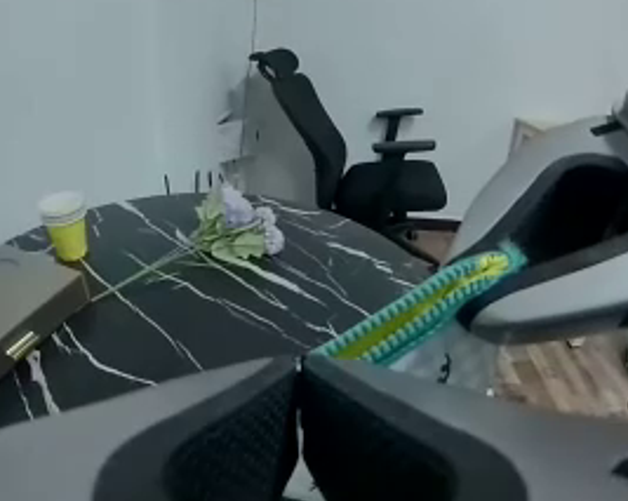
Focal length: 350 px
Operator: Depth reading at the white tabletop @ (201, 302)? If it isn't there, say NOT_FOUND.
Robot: NOT_FOUND
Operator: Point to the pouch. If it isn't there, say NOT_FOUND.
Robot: (412, 316)
